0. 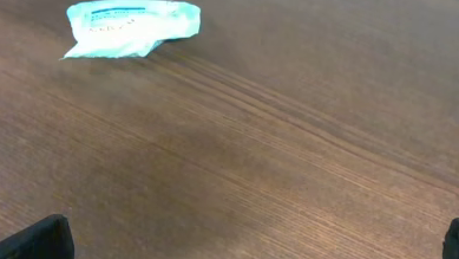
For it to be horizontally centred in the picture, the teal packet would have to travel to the right.
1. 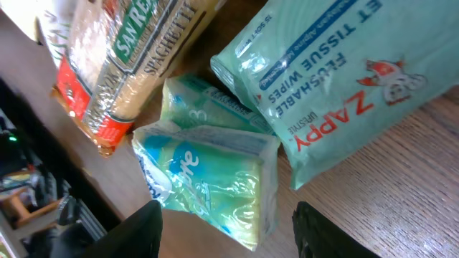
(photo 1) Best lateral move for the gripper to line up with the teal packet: right.
